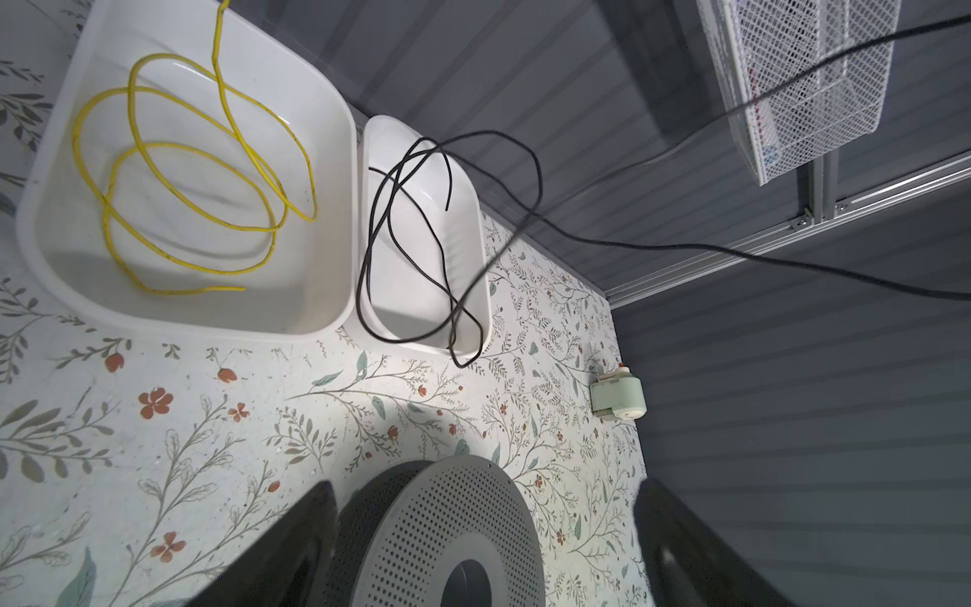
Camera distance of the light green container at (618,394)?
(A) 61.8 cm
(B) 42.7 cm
(A) 61.8 cm
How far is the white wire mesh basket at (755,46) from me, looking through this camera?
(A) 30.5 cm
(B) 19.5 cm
(A) 30.5 cm
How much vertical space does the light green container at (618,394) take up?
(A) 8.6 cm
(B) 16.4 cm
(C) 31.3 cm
(A) 8.6 cm
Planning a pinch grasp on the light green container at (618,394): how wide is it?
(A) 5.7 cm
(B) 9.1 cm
(B) 9.1 cm
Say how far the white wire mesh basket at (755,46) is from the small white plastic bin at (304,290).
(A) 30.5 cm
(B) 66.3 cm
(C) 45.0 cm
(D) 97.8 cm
(C) 45.0 cm
